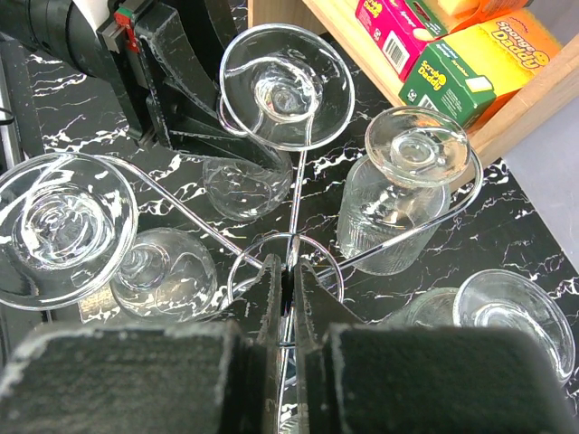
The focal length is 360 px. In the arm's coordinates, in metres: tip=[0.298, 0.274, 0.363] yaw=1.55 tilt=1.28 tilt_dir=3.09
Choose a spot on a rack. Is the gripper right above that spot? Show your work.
Rack: pixel (554, 88)
Where the gripper would land: (259, 340)
Error right in the image ≈ 0.184 m
Error up in the image ≈ 0.136 m
Image right, in the arm's axes = (cos(yaw), sin(yaw)) = (cos(1.55), sin(1.55)) = (0.021, 1.000)
Image up, in the arm's axes = (-sin(yaw), cos(yaw)) = (-1.000, 0.021)
Move = error right × image right + error up × image up = 0.184 × (0.021, 1.000) + 0.136 × (-1.000, 0.021) = (-0.132, 0.187) m
Goal = tip + move = (0.298, 0.274) + (-0.132, 0.187) = (0.166, 0.461) m
Distance to move = √((-0.132)² + 0.187²) = 0.229 m
Lined up (within 0.02 m)? 0.229 ≥ 0.02, so no
